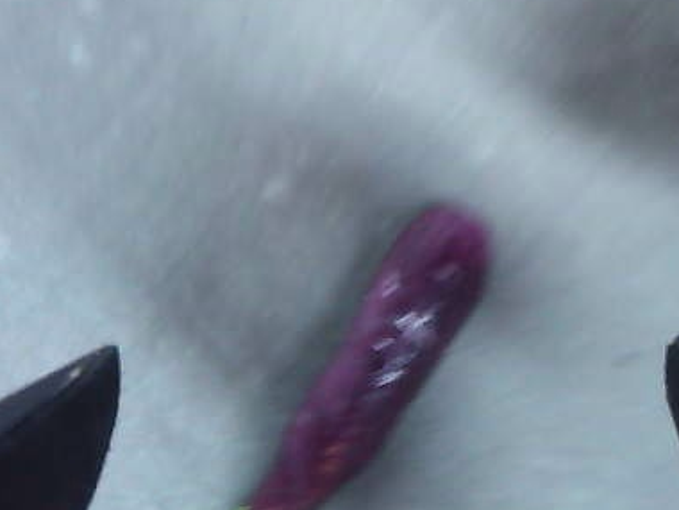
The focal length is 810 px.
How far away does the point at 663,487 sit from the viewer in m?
0.311

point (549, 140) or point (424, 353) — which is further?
point (549, 140)

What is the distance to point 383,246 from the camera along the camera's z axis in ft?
1.207

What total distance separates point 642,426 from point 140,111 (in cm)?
28.4

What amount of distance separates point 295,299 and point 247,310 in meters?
0.023

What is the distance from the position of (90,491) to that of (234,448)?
0.843 ft

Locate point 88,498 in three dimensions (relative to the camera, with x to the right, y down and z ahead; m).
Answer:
(-0.033, 0.032, 0.113)

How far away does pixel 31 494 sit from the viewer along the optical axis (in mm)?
99

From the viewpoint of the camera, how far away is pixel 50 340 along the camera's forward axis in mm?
403

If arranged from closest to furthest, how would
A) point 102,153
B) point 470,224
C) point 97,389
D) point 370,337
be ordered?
point 97,389
point 370,337
point 470,224
point 102,153

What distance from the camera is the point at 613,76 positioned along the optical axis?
1.172 ft

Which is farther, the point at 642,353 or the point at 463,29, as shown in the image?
the point at 463,29

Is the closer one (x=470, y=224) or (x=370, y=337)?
(x=370, y=337)

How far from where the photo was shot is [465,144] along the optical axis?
36.9cm

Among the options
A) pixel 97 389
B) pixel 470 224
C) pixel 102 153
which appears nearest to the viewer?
pixel 97 389

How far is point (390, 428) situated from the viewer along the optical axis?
33.6 centimetres

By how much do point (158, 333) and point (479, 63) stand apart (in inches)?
7.76

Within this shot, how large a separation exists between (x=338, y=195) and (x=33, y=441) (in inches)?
11.29

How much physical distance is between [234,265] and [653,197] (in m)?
0.191

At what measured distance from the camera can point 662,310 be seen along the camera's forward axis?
327 millimetres

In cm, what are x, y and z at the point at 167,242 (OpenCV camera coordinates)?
(-8.3, -0.6, 39.9)

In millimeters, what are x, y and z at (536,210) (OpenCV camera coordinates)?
(87, -20, 352)

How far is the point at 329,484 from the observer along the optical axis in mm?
327
